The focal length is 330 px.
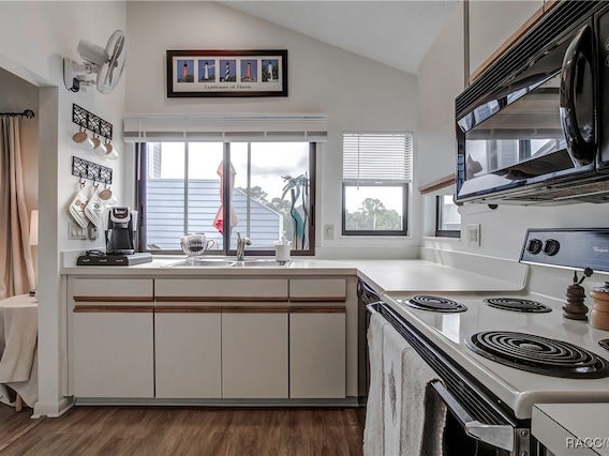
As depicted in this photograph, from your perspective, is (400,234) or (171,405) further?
(400,234)

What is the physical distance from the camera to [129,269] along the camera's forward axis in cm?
201

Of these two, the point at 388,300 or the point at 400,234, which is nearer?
the point at 388,300

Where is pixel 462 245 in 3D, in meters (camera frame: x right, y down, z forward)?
(0.94, 0.10, 1.95)

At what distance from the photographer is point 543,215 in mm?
1223

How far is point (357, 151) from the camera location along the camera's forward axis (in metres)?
2.68

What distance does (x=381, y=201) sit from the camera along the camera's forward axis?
271 cm

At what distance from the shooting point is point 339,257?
2.63 m

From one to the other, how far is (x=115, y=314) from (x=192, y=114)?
1582 millimetres

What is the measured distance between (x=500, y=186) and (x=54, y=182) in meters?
2.24

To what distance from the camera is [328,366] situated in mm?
2028

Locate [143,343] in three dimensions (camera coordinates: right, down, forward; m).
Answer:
(-0.99, 0.71, 2.00)

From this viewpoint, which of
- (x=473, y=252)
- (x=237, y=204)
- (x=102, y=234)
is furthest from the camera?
(x=237, y=204)

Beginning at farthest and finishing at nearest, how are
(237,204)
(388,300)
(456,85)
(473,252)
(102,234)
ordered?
(237,204) → (102,234) → (473,252) → (456,85) → (388,300)

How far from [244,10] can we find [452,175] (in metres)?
2.18

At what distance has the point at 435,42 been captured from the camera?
1.61 metres

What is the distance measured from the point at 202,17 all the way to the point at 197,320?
2337 millimetres

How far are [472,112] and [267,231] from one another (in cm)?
194

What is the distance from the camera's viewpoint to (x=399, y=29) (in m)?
2.16

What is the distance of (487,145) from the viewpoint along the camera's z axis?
966mm

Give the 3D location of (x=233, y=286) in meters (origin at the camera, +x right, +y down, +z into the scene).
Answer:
(-0.44, 0.36, 2.01)

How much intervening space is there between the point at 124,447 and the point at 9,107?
2.59 m

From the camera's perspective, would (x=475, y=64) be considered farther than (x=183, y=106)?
No
